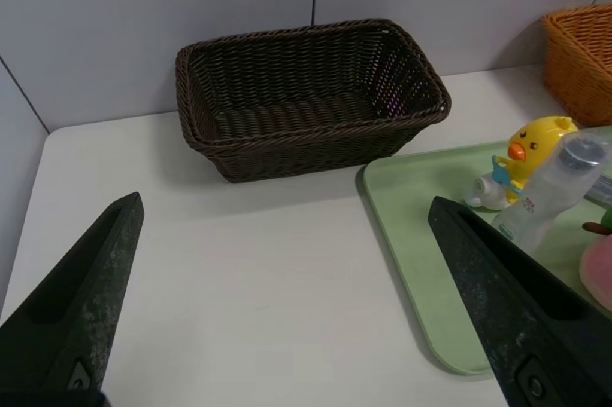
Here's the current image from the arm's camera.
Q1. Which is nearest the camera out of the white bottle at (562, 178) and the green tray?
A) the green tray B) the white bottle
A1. B

